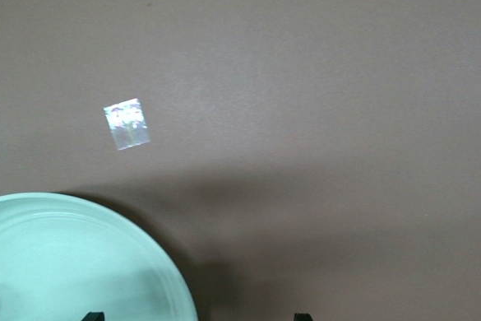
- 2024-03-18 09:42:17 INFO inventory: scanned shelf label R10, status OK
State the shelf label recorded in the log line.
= R10
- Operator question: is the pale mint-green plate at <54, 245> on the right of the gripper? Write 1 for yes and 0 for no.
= 0
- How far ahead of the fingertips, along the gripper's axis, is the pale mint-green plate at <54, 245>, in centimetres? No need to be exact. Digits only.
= 6
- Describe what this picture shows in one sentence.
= A pale mint-green plate sits at the lower left of a plain brown surface, with a small shiny, iridescent rectangular piece lying above it.
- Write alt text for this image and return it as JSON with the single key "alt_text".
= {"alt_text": "Overhead view of a brown surface with part of a pale green plate and a small shiny rectangle."}
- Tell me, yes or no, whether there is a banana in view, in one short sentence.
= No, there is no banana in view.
